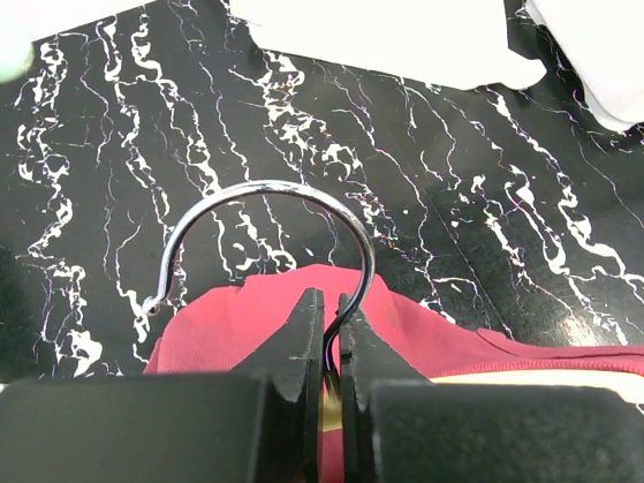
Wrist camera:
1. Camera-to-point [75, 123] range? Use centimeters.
51.5 cm
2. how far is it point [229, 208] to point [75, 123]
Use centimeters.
21.8 cm
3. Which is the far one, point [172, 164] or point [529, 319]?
point [172, 164]
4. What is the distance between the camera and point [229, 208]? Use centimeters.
45.6 cm
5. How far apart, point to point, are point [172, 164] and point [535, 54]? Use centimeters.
42.8 cm
